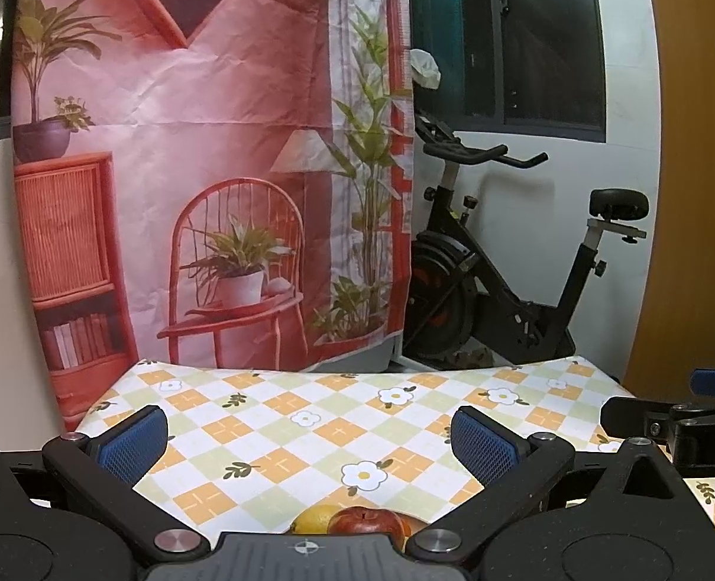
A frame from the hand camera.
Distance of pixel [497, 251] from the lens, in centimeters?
approximately 176.9 cm

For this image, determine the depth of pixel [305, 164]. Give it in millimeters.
approximately 1192 mm

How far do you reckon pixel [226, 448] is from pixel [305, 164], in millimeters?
approximately 859 mm

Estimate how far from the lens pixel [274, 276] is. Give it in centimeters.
approximately 119.9 cm

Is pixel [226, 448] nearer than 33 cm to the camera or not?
no

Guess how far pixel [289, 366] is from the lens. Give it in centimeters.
approximately 130.8 cm

